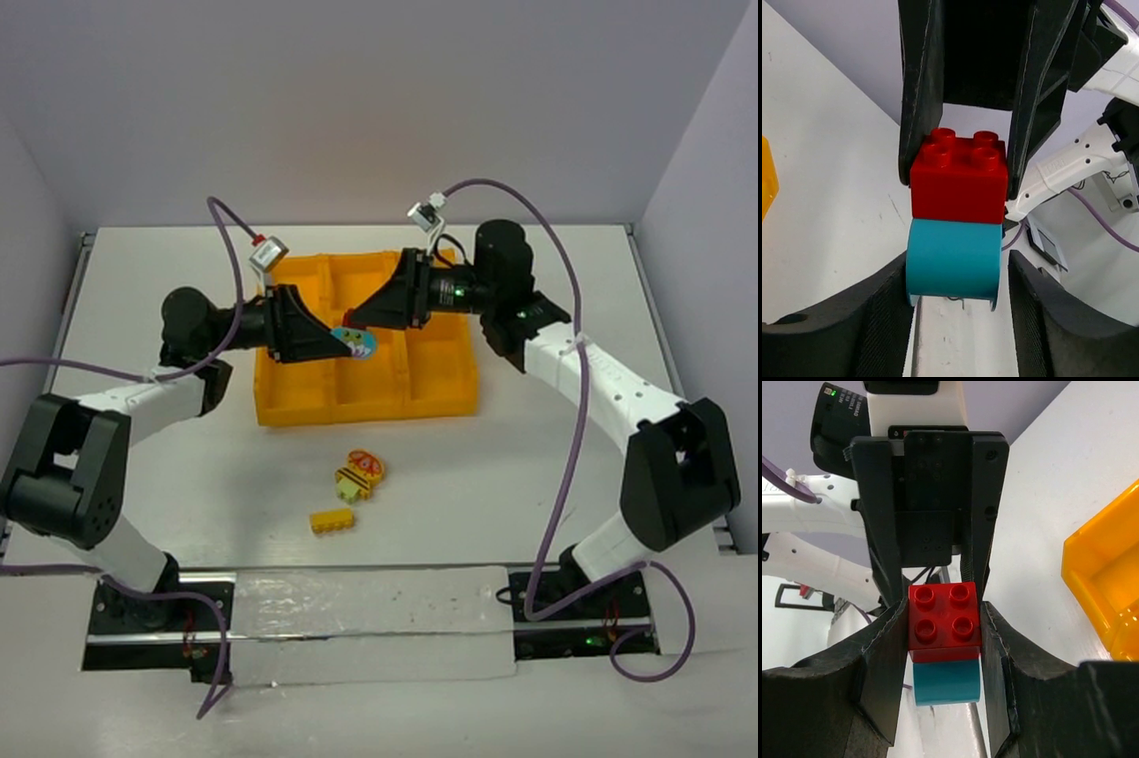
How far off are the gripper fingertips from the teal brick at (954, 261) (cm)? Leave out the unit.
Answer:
3.3
